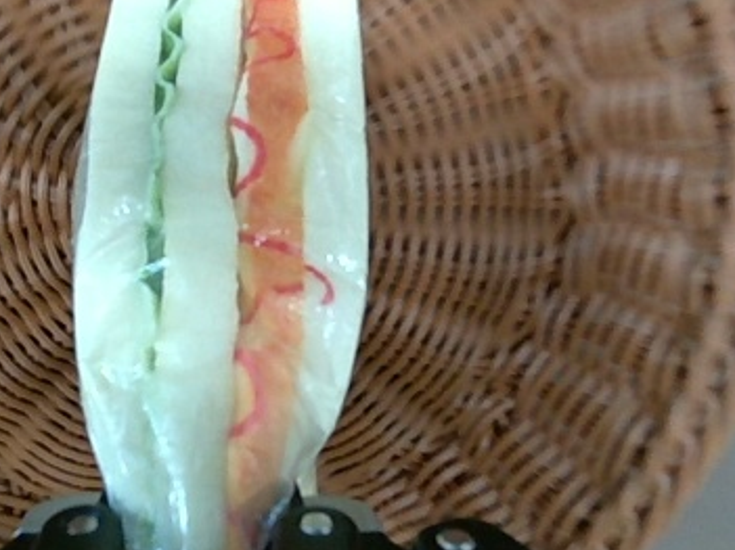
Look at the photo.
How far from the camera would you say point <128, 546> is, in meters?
0.125 meters from the camera.
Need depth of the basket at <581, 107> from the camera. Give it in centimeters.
Close to 21.6 centimeters.
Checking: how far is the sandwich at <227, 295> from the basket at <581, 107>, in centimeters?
The distance is about 12.4 centimeters.
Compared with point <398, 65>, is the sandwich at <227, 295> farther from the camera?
no
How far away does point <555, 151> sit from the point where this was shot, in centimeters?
It's roughly 22.4 centimeters from the lens.
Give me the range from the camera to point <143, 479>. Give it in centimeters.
12.6 centimeters from the camera.
